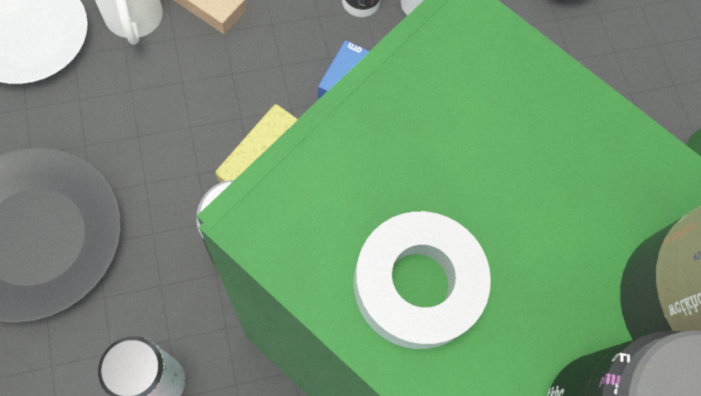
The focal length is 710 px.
Query: How far is the point at 272,321 from where the picture was taken in cm?
Result: 44.5 centimeters
Query: Where along the depth axis is the mug @ 139,15, counting from the camera in cm?
Result: 80.2 centimeters
Query: Along the viewing direction, how far away is the can @ 139,370 in cm?
Result: 58.5 centimeters
Query: So is the point at 541,59 further from the camera than 68 centimeters, would you say? (yes/no)
Result: No
Query: For this image, determine the depth of the point at 325,322. (in cm)
Result: 35.7 centimeters
